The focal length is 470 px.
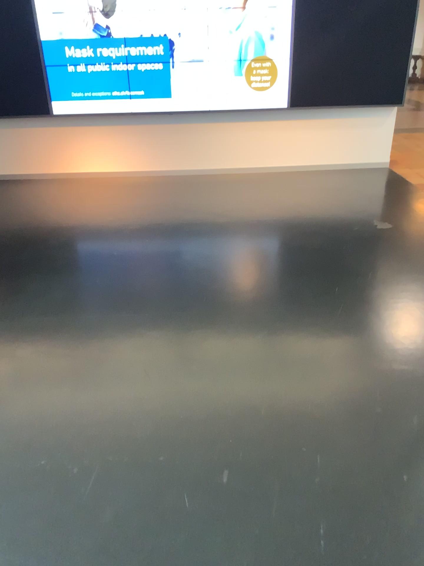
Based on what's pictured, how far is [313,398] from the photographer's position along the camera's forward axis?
103 inches

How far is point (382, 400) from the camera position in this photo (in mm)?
2592

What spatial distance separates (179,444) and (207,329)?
3.47ft

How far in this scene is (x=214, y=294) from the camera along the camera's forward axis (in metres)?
3.72

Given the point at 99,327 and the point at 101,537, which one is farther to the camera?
the point at 99,327

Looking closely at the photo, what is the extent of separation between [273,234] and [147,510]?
3.27 meters

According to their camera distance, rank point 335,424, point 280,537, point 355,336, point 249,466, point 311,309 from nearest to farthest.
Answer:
point 280,537 < point 249,466 < point 335,424 < point 355,336 < point 311,309

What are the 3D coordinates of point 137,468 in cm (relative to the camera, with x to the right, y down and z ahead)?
(-35, 90, 220)

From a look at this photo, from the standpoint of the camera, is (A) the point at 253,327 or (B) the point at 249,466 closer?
(B) the point at 249,466

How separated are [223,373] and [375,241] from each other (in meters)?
2.54

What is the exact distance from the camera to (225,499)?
2047mm

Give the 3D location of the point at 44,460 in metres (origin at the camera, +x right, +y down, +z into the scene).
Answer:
(-0.80, 0.88, 2.25)

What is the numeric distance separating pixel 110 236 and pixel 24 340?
73.6 inches

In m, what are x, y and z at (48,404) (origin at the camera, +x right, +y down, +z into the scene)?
(-0.90, 0.71, 2.59)

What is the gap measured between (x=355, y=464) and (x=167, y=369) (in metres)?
1.19

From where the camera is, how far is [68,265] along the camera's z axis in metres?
4.21

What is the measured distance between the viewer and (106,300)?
143 inches

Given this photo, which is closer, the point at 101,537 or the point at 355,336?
the point at 101,537

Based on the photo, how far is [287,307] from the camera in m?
3.53

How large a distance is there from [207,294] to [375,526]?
2121 mm

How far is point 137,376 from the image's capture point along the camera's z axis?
2811 millimetres

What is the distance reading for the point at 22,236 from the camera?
487 centimetres

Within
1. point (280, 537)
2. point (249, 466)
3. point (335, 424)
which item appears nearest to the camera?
point (280, 537)
